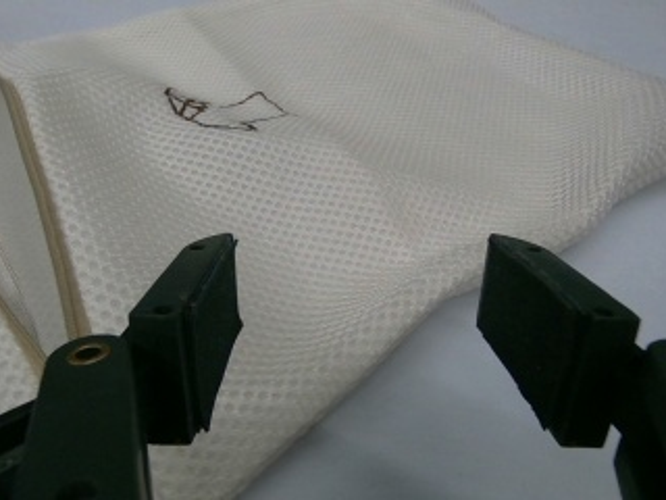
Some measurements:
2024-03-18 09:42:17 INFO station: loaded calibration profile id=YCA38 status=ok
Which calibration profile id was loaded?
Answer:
The calibration profile id loaded was YCA38.
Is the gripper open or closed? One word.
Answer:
Open
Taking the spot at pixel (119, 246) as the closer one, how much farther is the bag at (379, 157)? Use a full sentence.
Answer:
Behind the spot at pixel (119, 246), at a greater camera distance, sits the bag at (379, 157), by 7.4 cm.
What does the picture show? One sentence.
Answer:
A white mesh fabric item with tan trim and a dark stitched mark lies on a pale surface, with two black gripper fingers in front of it.
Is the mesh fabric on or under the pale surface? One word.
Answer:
On
